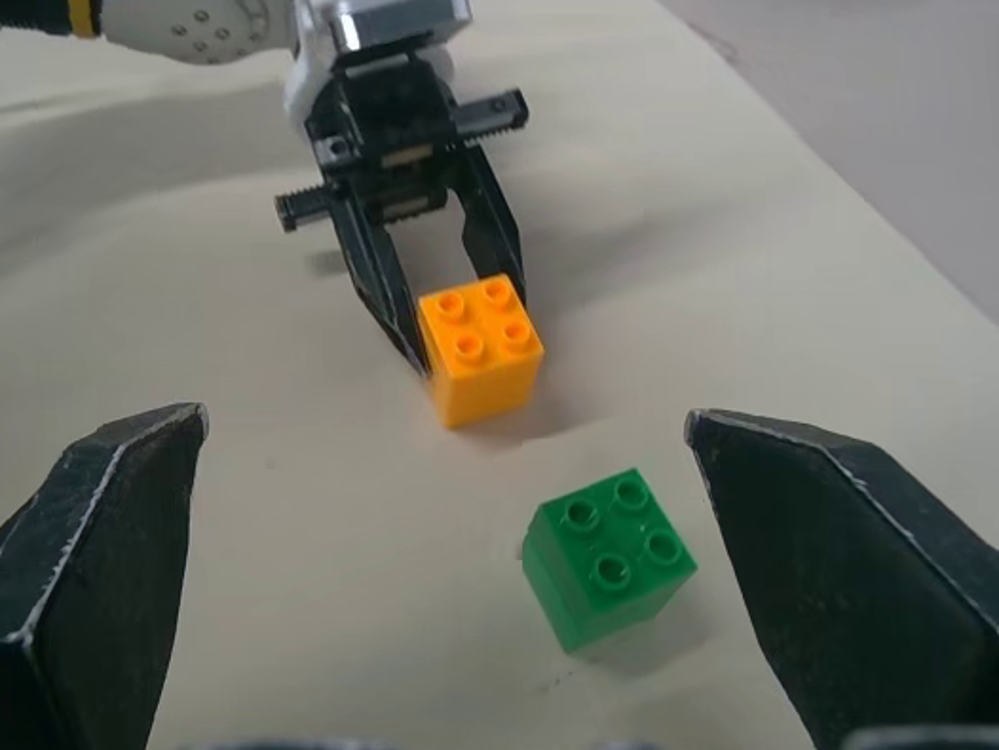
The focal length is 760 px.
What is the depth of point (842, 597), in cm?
7.3
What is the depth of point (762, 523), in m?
0.087
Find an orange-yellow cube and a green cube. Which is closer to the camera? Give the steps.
Orange-yellow cube: pixel (479, 333), depth ~ 23.0 cm
Green cube: pixel (604, 557), depth ~ 18.5 cm
Compare the depths: 18.5 < 23.0
Answer: green cube
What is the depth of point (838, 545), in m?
0.073
